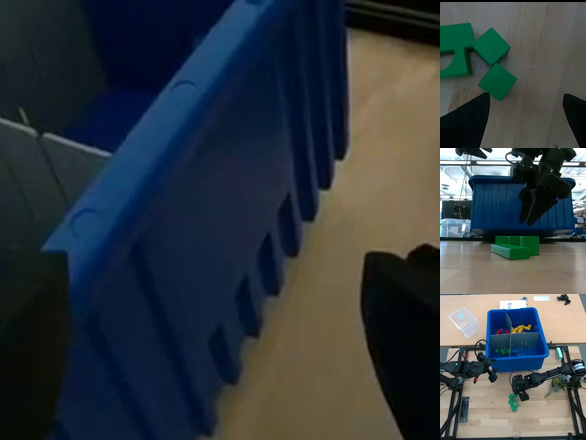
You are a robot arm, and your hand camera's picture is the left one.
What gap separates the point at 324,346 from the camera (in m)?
0.442

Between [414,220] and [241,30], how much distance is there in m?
0.309

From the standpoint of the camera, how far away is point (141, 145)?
20.3 cm

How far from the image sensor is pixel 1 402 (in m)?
0.073

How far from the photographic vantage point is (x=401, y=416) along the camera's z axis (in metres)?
0.100

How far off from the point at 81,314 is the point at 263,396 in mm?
265

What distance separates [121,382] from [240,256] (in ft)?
0.351

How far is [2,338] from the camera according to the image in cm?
7.4

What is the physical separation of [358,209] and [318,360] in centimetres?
13.6

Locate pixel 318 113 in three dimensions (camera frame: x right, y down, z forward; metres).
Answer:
(0.059, -0.065, 0.400)

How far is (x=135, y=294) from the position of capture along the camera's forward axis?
234 millimetres

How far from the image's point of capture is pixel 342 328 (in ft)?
1.477

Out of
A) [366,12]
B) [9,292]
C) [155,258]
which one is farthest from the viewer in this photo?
[366,12]

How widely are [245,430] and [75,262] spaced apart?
0.866ft

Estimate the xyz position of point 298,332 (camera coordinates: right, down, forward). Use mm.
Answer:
(51, 75, 449)

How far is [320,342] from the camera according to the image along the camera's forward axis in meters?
0.444

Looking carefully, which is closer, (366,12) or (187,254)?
(187,254)

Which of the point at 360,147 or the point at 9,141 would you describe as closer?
the point at 9,141

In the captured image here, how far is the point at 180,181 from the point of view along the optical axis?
0.242 meters

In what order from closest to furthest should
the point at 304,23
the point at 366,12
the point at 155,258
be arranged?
the point at 155,258 < the point at 304,23 < the point at 366,12

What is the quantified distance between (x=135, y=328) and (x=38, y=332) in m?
0.158

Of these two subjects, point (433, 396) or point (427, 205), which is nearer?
point (433, 396)

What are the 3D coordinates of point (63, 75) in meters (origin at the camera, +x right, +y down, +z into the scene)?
(-0.130, -0.119, 0.521)
